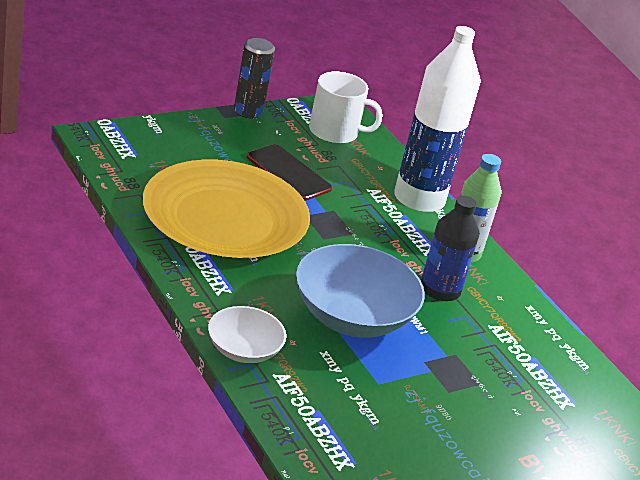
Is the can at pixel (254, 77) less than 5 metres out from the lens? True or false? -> true
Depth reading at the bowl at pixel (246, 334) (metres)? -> 1.86 metres
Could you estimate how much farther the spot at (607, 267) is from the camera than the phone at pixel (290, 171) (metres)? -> 1.62 metres
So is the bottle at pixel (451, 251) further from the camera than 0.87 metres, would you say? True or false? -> true
